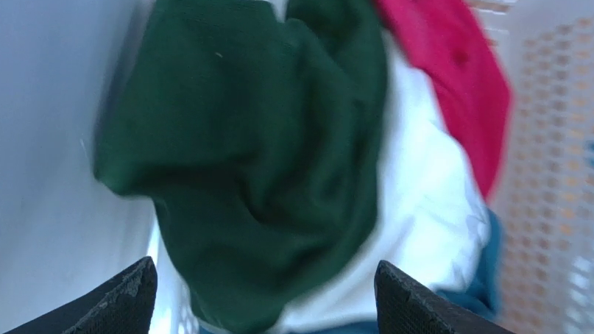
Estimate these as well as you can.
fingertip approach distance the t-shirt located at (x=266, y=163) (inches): 3.0
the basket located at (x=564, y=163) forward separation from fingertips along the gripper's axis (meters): 0.142
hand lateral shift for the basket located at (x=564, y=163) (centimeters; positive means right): 19.3
